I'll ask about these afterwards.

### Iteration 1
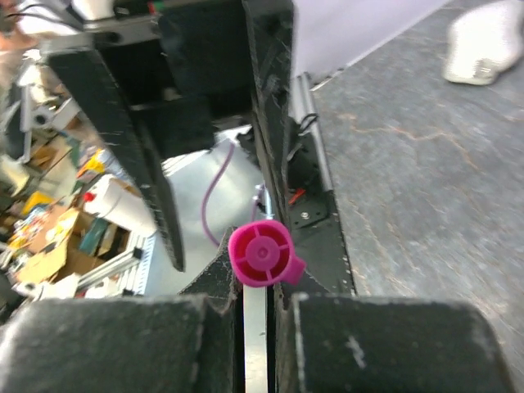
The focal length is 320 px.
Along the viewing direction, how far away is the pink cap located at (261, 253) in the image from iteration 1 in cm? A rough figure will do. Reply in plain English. The distance between the lens and the pink cap located at (261, 253) in the image from iteration 1 is 9 cm.

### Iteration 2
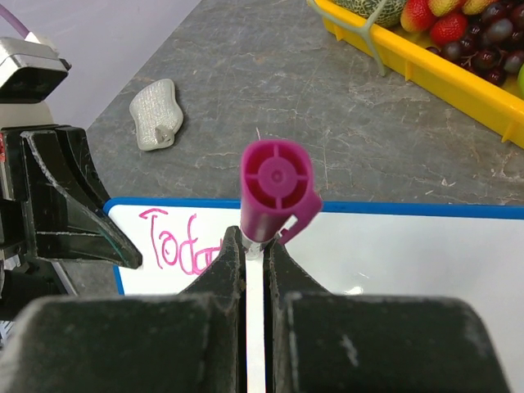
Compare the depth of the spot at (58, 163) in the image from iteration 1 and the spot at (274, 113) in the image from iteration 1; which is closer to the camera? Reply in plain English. Comparing how far the spot at (58, 163) in the image from iteration 1 and the spot at (274, 113) in the image from iteration 1 are from the camera, the nearer is the spot at (274, 113) in the image from iteration 1.

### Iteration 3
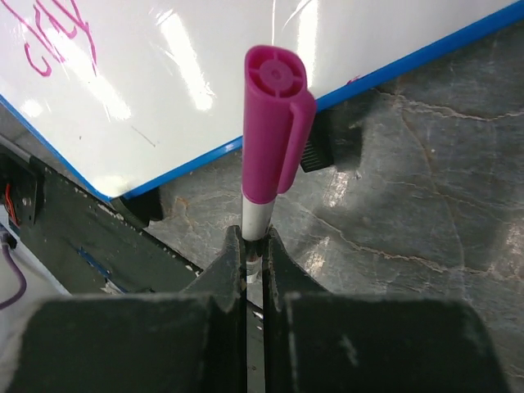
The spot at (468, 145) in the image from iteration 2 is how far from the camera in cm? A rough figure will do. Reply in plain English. Seen from the camera, the spot at (468, 145) in the image from iteration 2 lies at a depth of 32 cm.
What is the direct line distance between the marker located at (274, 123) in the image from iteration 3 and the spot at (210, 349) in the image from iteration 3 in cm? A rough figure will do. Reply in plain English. Straight-line distance, the marker located at (274, 123) in the image from iteration 3 to the spot at (210, 349) in the image from iteration 3: 4 cm.
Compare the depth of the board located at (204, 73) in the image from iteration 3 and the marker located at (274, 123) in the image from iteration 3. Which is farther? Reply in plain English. Depth comparison of the board located at (204, 73) in the image from iteration 3 and the marker located at (274, 123) in the image from iteration 3: the farther is the board.
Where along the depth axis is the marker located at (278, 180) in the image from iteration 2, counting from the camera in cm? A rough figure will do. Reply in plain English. The estimated depth of the marker located at (278, 180) in the image from iteration 2 from the camera is 6 cm.
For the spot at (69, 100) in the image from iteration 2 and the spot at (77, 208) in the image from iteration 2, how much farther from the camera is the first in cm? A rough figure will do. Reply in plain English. The depth of the spot at (69, 100) in the image from iteration 2 minus the depth of the spot at (77, 208) in the image from iteration 2 comes out to 39 cm.
